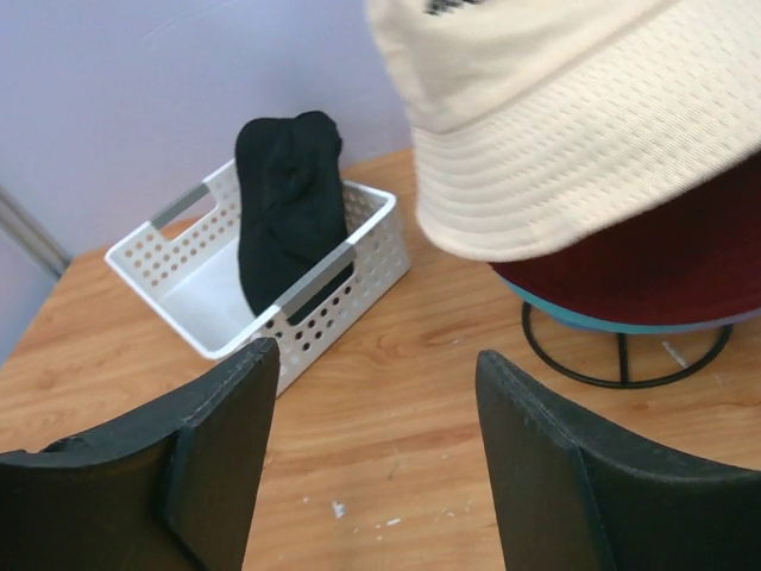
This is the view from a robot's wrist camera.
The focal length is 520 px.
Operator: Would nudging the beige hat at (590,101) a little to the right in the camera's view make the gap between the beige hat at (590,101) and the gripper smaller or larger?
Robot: larger
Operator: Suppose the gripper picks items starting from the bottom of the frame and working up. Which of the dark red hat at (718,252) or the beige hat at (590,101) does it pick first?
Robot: the dark red hat
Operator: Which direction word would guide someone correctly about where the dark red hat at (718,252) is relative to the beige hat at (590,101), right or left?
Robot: right
